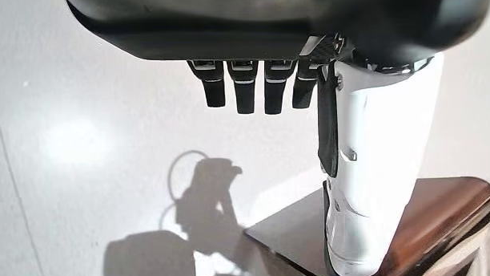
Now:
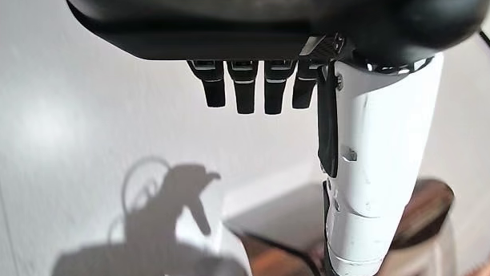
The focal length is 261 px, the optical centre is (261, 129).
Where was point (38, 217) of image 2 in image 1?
[64, 245]
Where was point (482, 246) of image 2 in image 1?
out of view
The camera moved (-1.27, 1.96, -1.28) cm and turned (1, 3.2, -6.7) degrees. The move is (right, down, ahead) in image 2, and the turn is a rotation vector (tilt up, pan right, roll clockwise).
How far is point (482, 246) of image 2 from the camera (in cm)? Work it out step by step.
Match in image 1: out of view, so can't triangulate
Depth ≈ 79.0 cm
